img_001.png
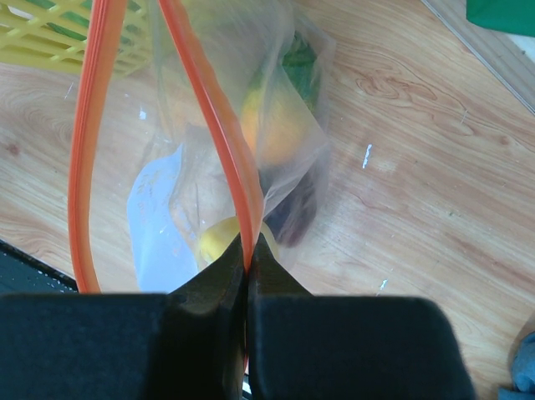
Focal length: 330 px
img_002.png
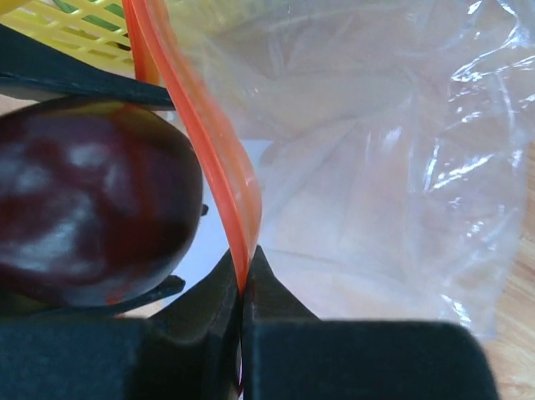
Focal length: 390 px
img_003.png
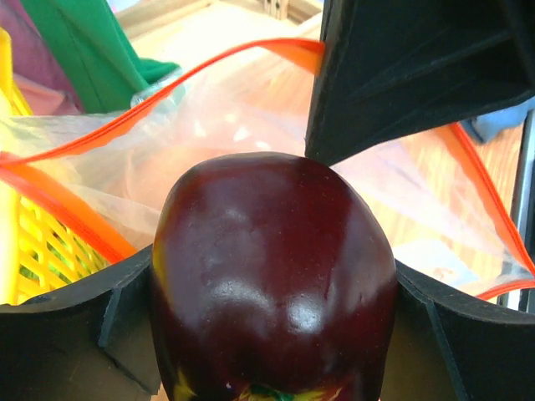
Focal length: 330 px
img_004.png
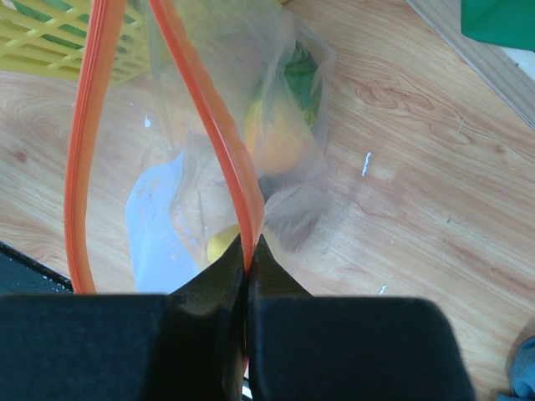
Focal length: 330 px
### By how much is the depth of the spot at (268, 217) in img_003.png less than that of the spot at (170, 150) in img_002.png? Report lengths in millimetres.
44 mm

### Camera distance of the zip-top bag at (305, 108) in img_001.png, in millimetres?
about 321 mm

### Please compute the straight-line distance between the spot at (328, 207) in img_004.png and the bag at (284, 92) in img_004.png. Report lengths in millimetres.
about 133 mm

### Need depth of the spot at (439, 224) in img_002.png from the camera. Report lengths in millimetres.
about 366 mm

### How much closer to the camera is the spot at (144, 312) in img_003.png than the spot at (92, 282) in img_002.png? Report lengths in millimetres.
54 mm

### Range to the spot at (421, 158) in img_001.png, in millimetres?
about 338 mm

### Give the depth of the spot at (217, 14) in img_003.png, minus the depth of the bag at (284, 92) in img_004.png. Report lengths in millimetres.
274 mm

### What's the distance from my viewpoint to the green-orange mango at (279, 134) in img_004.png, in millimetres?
about 322 mm

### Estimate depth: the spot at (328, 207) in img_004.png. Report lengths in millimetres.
about 363 mm

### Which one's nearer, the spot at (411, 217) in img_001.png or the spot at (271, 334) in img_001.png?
the spot at (271, 334) in img_001.png

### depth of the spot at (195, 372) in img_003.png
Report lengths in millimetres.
about 72 mm

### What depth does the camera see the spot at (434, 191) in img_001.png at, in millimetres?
about 341 mm

